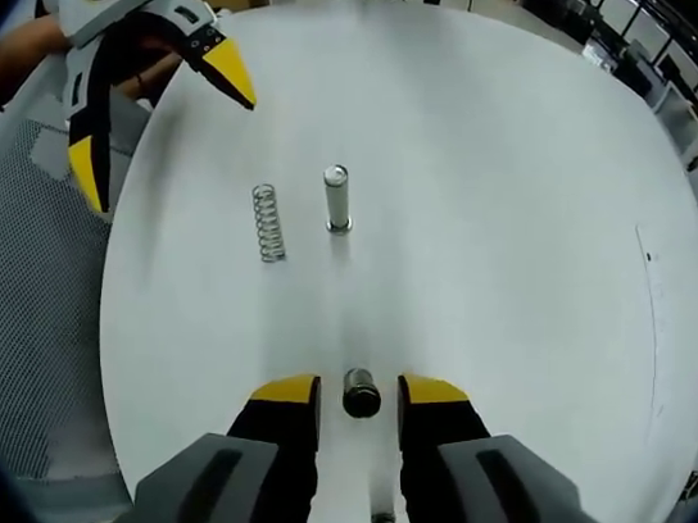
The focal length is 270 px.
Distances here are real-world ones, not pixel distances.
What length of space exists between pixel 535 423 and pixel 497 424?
0.038m

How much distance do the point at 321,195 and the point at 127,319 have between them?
179mm

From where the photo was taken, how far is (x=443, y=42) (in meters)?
0.260

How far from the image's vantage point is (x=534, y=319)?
0.160 meters

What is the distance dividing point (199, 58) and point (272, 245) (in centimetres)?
13.0

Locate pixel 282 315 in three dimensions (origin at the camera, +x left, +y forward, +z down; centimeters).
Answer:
(4.0, 16.0, 3.3)

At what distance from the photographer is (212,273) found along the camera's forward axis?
16.7cm

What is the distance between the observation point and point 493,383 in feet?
0.486

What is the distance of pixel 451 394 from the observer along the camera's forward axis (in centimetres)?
7.9

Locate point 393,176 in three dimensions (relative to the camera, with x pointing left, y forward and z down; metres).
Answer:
(-0.032, 0.190, -0.062)

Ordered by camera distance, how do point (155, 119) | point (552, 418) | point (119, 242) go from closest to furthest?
point (552, 418)
point (119, 242)
point (155, 119)

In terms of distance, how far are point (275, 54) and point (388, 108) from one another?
0.164 metres

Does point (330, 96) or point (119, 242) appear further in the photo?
point (330, 96)

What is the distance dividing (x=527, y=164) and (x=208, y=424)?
330 mm

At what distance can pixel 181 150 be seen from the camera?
0.199 m

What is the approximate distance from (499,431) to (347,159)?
225 millimetres

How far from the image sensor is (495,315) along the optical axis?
0.162 m

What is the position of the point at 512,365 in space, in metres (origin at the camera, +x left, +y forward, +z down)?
(-0.111, 0.151, 0.071)

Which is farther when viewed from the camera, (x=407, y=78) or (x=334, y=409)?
(x=407, y=78)

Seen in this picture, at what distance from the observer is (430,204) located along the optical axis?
0.184 meters

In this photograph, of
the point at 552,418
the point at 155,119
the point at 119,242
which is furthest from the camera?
the point at 155,119

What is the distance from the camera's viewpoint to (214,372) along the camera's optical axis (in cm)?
14.8

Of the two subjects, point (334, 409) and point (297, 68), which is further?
point (297, 68)
